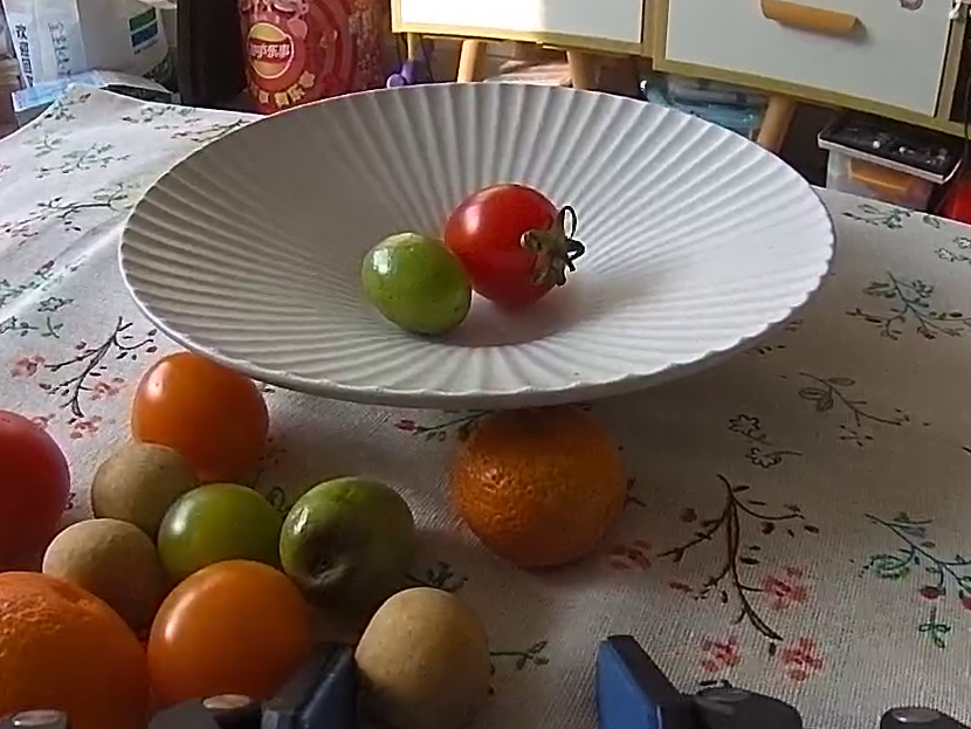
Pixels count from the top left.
[request] For a two-finger grasp, how wide is the red tomato located at 516,248? I need it in cm.
[reply] Around 3.6cm.
[request] need distance the white ribbed plate located at 704,238 to the red tomato located at 516,248
I need it in cm.
[reply] Around 6.1cm.
